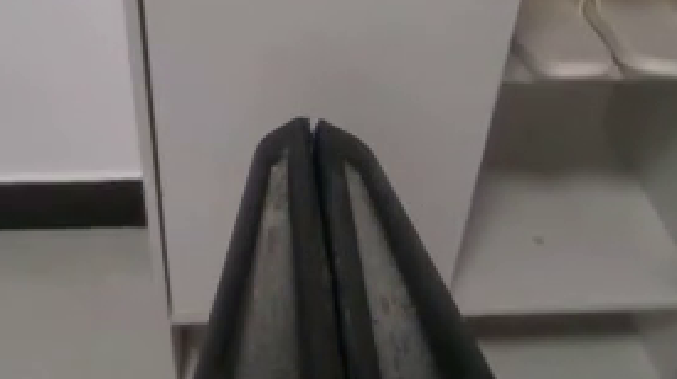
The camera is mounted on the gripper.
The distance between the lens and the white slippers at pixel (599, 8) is 659 millimetres.
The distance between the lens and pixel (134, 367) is 766 millimetres.
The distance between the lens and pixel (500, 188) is 805 millimetres.
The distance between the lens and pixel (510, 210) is 785 millimetres.
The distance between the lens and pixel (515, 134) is 856 millimetres.
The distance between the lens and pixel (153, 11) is 456 millimetres.
